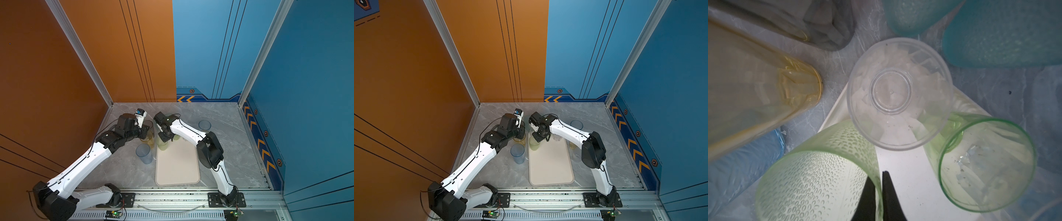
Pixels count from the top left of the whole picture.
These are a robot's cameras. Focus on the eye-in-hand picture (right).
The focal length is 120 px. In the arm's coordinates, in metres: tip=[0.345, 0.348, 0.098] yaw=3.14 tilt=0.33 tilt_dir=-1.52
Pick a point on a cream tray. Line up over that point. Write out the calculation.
Cream tray: pixel (903, 182)
Going straight down, the gripper lands at: (880, 136)
Offset right in the picture: about 0.035 m
Offset up in the picture: about -0.067 m
Picture right, in the arm's axes = (cos(yaw), sin(yaw)) = (cos(3.14), sin(3.14)) = (-1.000, 0.002)
Picture up, in the arm's axes = (-sin(yaw), cos(yaw)) = (-0.002, -1.000)
Move = offset right * picture right + offset up * picture up = 0.035 * (-1.000, 0.002) + (-0.067) * (-0.002, -1.000) = (-0.035, 0.067) m
Goal = tip + move = (0.345, 0.348) + (-0.035, 0.067) = (0.310, 0.415) m
Distance to move = sqrt((-0.035)^2 + 0.067^2) = 0.076 m
Lined up before moving (within 0.02 m)? 0.076 >= 0.02, so no
